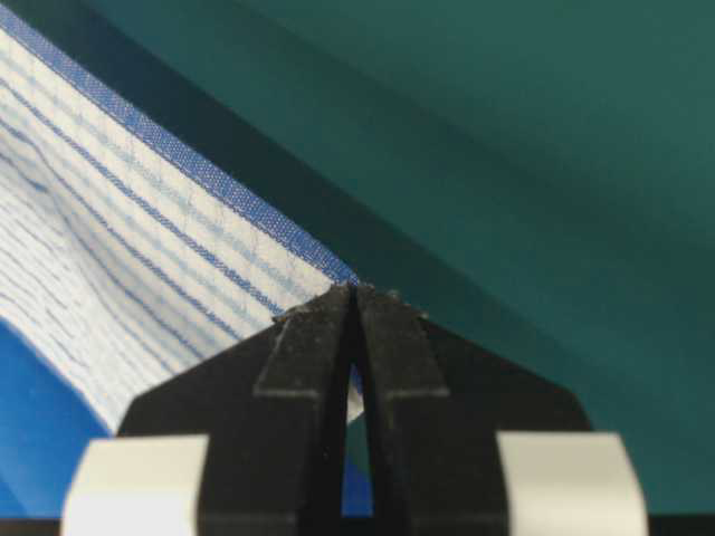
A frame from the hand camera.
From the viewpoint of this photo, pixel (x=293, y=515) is 7 cm away.
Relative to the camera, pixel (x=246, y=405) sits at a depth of 8 cm.
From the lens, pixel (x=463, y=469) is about 8 cm away.
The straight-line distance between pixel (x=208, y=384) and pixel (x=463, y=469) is 3 cm.
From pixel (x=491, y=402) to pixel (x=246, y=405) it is 3 cm.
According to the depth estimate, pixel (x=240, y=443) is 8 cm from the camera.
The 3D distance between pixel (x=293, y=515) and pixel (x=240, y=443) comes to 1 cm.
